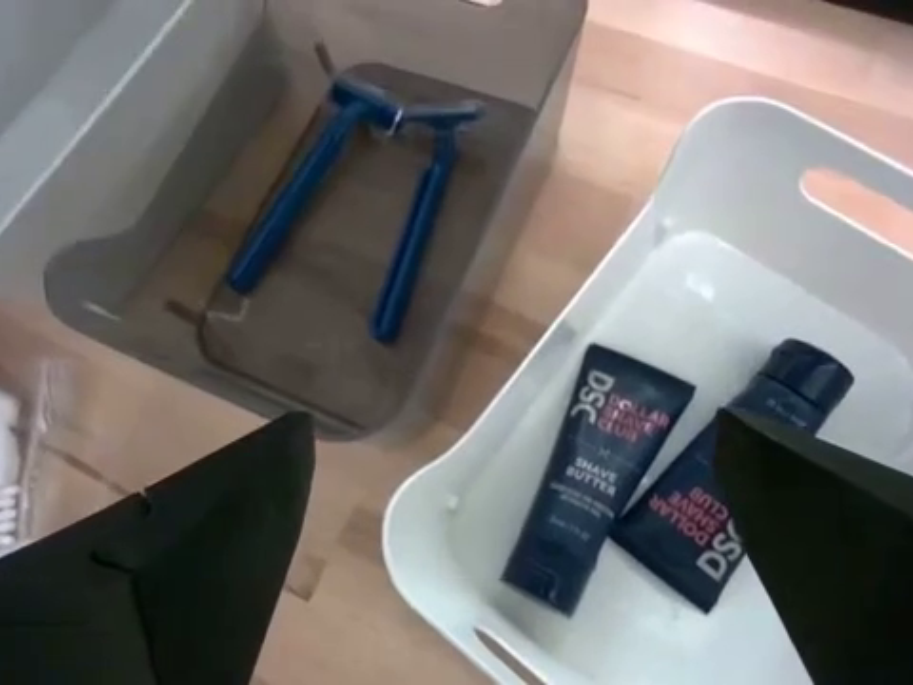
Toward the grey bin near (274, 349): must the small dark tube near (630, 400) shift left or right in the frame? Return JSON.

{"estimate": "left"}

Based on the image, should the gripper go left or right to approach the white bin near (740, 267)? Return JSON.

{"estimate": "right"}

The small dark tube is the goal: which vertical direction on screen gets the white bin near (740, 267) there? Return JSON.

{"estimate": "down"}

